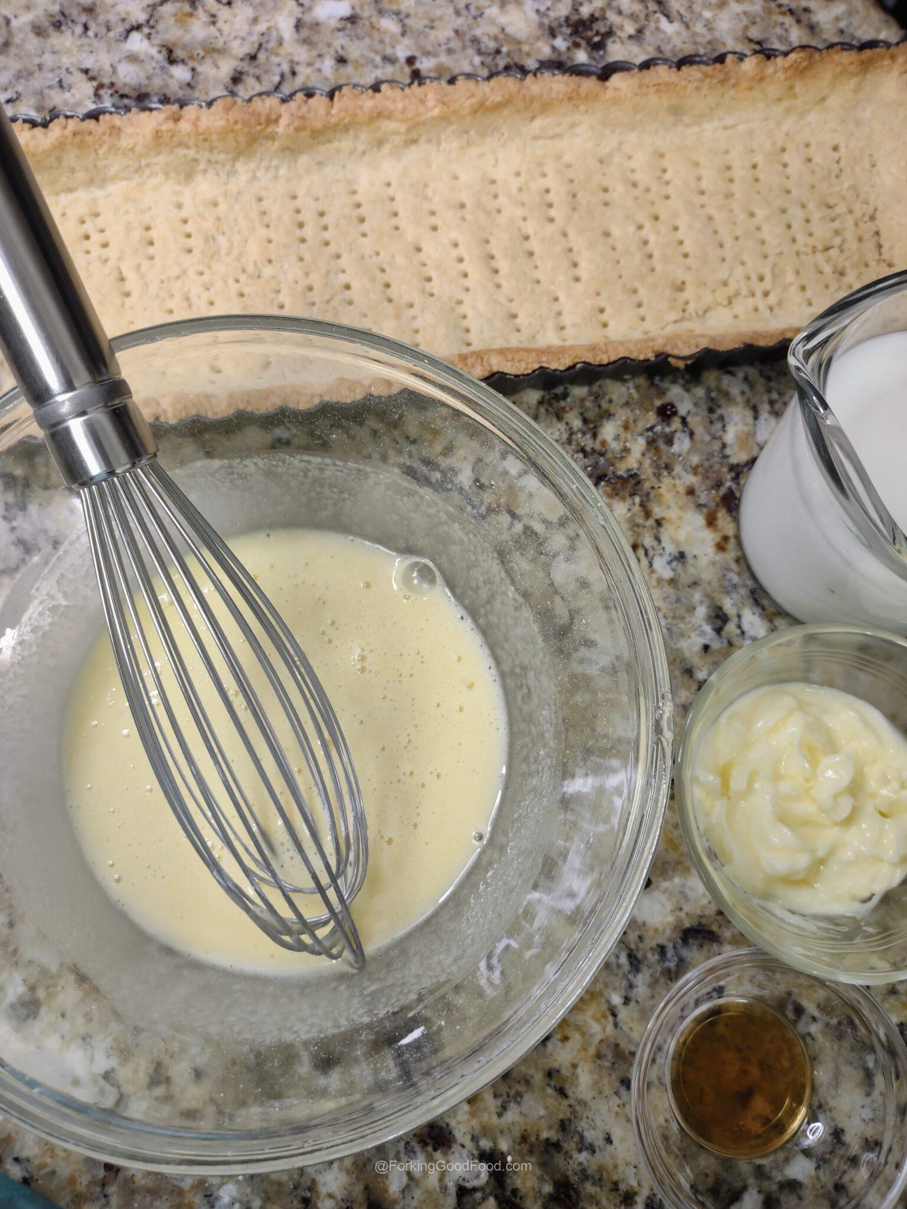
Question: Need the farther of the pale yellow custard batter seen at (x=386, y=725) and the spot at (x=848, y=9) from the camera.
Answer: spot at (x=848, y=9)

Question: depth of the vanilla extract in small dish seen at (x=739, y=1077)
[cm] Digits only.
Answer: 42.2

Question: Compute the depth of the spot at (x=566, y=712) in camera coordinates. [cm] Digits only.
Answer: 40.1

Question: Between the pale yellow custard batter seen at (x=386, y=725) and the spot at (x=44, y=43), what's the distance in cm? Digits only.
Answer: 28.7

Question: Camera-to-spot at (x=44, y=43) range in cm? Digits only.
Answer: 47.3

